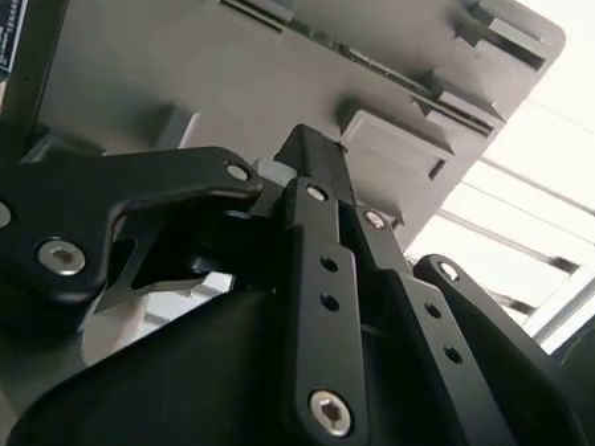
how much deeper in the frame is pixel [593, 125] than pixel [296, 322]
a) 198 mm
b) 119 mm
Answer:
a
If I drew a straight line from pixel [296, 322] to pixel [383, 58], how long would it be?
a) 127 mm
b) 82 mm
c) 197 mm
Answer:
c
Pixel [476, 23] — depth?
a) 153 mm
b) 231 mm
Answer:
b
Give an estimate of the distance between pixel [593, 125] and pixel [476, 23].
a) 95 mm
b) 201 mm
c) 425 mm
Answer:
a
